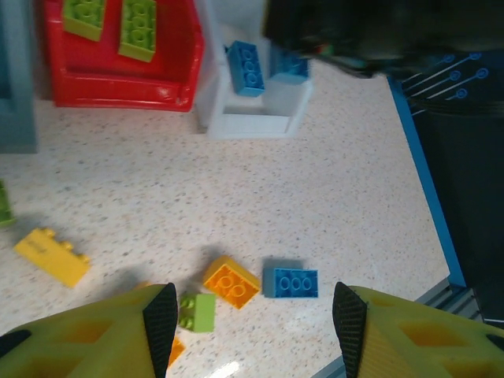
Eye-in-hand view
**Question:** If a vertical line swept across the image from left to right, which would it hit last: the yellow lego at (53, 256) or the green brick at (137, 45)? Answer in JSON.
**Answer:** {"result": "the green brick"}

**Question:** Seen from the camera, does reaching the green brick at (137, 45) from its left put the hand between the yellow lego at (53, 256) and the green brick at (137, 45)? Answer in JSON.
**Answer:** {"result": "yes"}

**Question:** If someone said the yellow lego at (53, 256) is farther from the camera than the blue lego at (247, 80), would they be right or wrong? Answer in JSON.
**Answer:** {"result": "wrong"}

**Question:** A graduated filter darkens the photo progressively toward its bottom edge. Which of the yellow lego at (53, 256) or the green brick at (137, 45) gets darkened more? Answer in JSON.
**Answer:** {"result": "the yellow lego"}

